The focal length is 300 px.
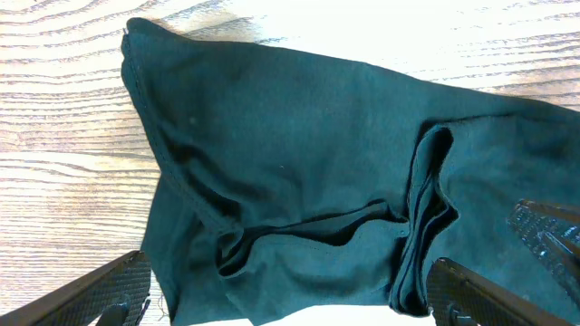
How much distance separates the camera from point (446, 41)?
0.636ft

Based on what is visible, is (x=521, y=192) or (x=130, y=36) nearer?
(x=130, y=36)

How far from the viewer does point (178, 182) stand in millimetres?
188

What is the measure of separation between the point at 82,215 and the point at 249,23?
18.5 cm

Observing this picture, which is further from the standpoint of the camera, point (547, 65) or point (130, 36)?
point (547, 65)

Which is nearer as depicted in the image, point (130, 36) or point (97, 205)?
point (130, 36)

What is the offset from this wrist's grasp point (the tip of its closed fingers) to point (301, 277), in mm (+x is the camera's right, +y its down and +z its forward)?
(9, 53, 130)

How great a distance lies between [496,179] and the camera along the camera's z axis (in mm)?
215

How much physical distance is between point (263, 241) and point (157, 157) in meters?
0.092

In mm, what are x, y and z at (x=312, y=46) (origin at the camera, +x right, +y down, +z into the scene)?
(14, -76, 189)

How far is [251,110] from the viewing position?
0.176 m

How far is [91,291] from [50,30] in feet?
0.601

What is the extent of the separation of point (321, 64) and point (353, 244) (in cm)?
12.8

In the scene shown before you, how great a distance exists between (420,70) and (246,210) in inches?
5.97

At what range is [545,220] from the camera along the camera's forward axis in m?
0.146

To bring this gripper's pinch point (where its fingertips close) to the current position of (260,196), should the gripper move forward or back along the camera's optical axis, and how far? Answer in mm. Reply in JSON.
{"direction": "forward", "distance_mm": 102}

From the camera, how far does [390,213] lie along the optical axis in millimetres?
217

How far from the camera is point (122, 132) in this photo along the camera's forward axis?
0.200 m

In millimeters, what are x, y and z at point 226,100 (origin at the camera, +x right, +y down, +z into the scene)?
(-39, -37, 175)

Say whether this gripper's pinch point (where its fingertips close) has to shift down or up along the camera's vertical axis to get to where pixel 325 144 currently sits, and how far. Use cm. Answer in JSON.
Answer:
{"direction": "up", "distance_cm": 4.6}

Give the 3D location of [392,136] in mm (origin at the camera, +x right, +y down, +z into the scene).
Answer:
(69, -19, 200)

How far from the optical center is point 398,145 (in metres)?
0.203

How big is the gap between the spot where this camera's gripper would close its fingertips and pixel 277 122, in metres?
0.104

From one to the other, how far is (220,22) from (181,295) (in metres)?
0.191

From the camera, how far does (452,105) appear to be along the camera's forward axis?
0.199 meters
